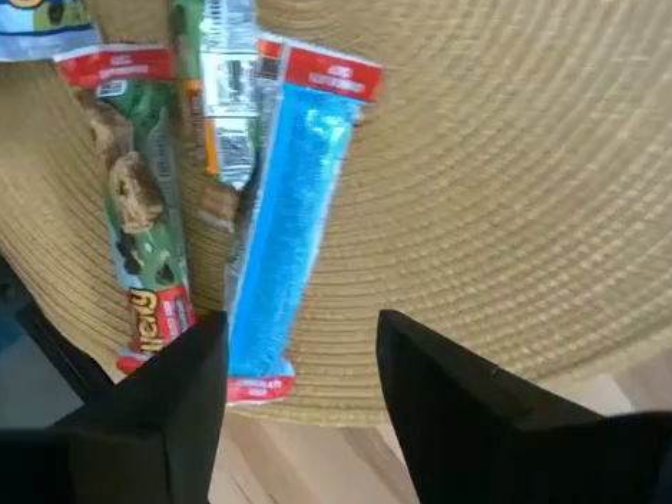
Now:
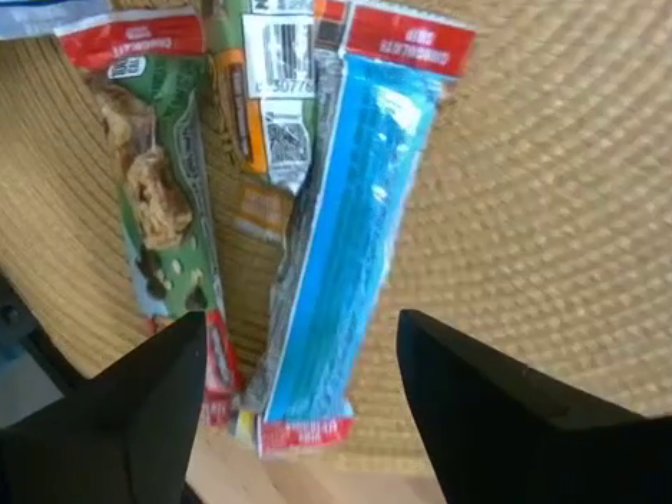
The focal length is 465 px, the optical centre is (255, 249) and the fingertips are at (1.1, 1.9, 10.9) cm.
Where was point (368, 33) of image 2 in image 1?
[300, 68]
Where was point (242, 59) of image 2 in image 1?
[200, 86]
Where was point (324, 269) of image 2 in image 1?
[264, 252]
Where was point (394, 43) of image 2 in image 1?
[320, 76]
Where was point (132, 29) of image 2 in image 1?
[116, 57]
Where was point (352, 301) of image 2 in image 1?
[287, 278]
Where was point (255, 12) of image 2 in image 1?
[210, 50]
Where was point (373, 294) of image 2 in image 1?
[305, 273]
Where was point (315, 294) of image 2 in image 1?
[258, 272]
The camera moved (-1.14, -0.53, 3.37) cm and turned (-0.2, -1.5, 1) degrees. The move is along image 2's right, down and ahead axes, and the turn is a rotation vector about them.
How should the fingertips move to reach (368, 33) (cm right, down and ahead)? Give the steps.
Same point in image 1: (300, 68)
Lens distortion: small
Without the rotation = (300, 68) rotated by (0.2, 1.5, -1) degrees = (309, 65)
Shift in x = 309 - 368 = -59 px
Pixels from centre = 309 - 255 = 54 px
Depth = (focal length · move right - pixels from centre · move ahead) / shift = (465 · (-1.14) - 54 · 3.37) / (-59) = (-530.1 - 181.98) / (-59) = -712.08 / (-59) = 12.1 cm
Right of the camera = (x - centre x) · depth / focal length = (368 - 255) · 12.1 / 465 = 2.9 cm
Down from the camera = (y - centre y) · depth / focal length = (33 - 249) · 12.1 / 465 = -5.6 cm
Offset = (right, down, depth) - fingertips = (2.9, -5.6, 12.1) - (1.1, 1.9, 10.9) = (1.8, -7.5, 1.2) cm
Between the fingers? no
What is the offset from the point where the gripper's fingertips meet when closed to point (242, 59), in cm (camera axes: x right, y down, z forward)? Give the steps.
Same point in image 1: (200, 86)
Lens distortion: small
Without the rotation = (200, 86) rotated by (0.2, 1.5, -1) degrees = (209, 86)
Shift in x = 209 - 242 = -33 px
Pixels from centre = 209 - 255 = -46 px
Depth = (focal length · move right - pixels from centre · move ahead) / shift = (465 · (-1.14) - (-46) · 3.37) / (-33) = (-530.1 - (-155.02)) / (-33) = -375.08 / (-33) = 11.4 cm
Right of the camera = (x - centre x) · depth / focal length = (242 - 255) · 11.4 / 465 = -0.3 cm
Down from the camera = (y - centre y) · depth / focal length = (59 - 249) · 11.4 / 465 = -4.7 cm
Offset = (right, down, depth) - fingertips = (-0.3, -4.7, 11.4) - (1.1, 1.9, 10.9) = (-1.4, -6.6, 0.5) cm
Between the fingers? no
